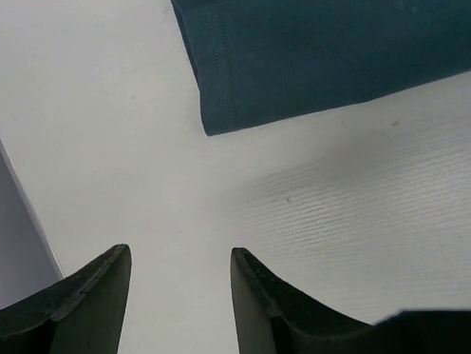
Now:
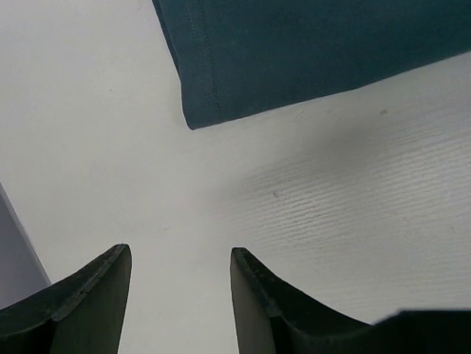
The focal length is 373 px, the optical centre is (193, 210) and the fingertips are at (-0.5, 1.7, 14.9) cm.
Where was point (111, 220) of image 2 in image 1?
[124, 221]
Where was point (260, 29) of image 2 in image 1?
[277, 43]
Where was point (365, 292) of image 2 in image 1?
[374, 297]
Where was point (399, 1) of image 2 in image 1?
[409, 22]
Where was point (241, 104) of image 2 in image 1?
[257, 113]
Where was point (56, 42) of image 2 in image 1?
[80, 50]
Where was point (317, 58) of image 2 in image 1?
[331, 72]
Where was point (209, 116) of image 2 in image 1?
[226, 123]
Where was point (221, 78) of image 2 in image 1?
[239, 88]
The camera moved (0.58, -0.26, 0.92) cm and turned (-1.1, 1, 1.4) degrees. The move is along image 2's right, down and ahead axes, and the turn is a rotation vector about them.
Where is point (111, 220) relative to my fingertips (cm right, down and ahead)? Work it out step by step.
In image 1: (124, 221)
Lens distortion: small
With the camera's turn undone = (124, 221) rotated by (1.1, -1, -1.4) degrees = (117, 216)
Parallax in x = 117 − 111 = 6 px, too small to triangulate
Estimated depth ≈ 28.7 cm
Right of the camera = (x − centre x) × depth ÷ focal length = (111 − 193) × 28.7 ÷ 373 = -6.3 cm
Down from the camera = (y − centre y) × depth ÷ focal length = (220 − 210) × 28.7 ÷ 373 = 0.8 cm
Offset = (right, down, depth) − fingertips = (-6.3, 0.8, 28.7) − (-0.5, 1.7, 14.9) = (-5.8, -0.9, 13.8) cm
Between the fingers? no
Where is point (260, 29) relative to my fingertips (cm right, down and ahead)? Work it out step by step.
In image 1: (277, 43)
Lens distortion: small
With the camera's turn undone = (277, 43) rotated by (1.1, -1, -1.4) degrees = (267, 33)
Parallax in x = 267 − 260 = 7 px, too small to triangulate
Estimated depth ≈ 19.3 cm
Right of the camera = (x − centre x) × depth ÷ focal length = (260 − 193) × 19.3 ÷ 373 = 3.5 cm
Down from the camera = (y − centre y) × depth ÷ focal length = (29 − 210) × 19.3 ÷ 373 = -9.4 cm
Offset = (right, down, depth) − fingertips = (3.5, -9.4, 19.3) − (-0.5, 1.7, 14.9) = (4.0, -11.1, 4.4) cm
Between the fingers? no
